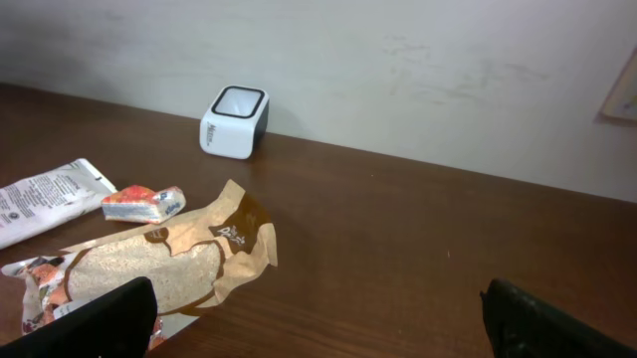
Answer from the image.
The estimated depth of the surface at (51,49) from the camera is 67.2 centimeters.
Judging by eye, the surface at (565,207) is 52.6 centimeters from the camera.
Of the surface at (524,27) and the surface at (217,233), the more distant from the viewpoint is the surface at (524,27).
Seen from the camera, the surface at (498,149) lies at a depth of 58.2 centimeters.
